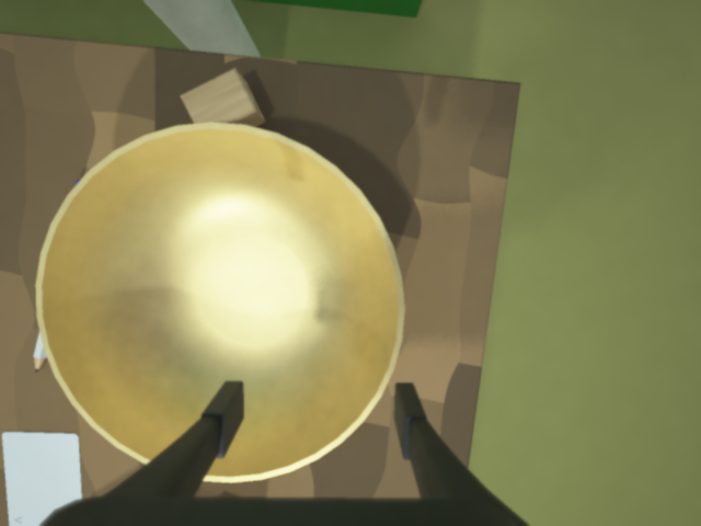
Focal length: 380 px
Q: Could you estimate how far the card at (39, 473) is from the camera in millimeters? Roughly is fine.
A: About 275 mm
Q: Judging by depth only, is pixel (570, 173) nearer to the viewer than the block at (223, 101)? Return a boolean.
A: False
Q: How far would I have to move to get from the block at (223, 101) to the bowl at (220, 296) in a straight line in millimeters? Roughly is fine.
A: About 123 mm
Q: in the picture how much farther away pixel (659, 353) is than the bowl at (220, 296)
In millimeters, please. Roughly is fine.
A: About 693 mm
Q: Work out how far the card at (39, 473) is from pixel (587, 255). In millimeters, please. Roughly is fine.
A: About 1041 mm
